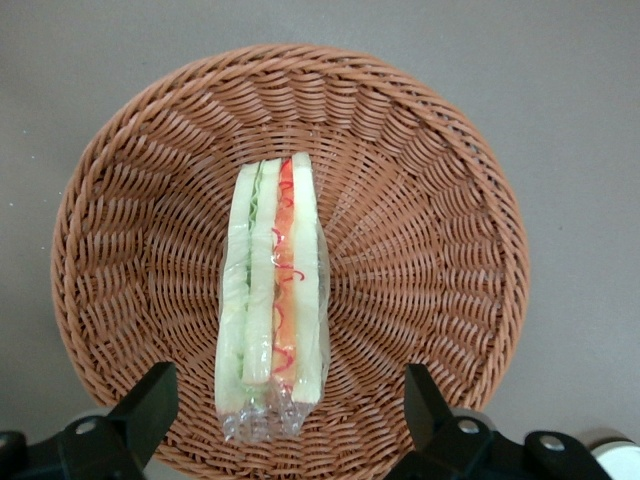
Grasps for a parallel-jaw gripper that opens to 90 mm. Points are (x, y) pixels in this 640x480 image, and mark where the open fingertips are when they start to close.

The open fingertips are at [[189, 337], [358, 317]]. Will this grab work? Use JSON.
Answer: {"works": true}

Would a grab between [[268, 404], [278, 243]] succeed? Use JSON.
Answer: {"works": false, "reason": "slips"}

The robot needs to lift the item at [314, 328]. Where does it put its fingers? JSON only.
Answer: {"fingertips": [[184, 319], [360, 292]]}

